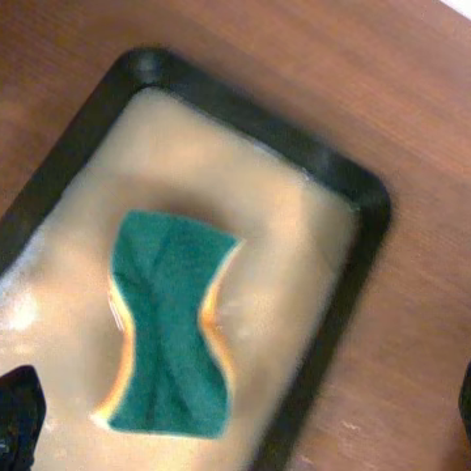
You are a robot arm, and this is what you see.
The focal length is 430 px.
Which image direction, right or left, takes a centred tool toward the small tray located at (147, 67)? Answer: left
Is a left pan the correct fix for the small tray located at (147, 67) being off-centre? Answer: yes
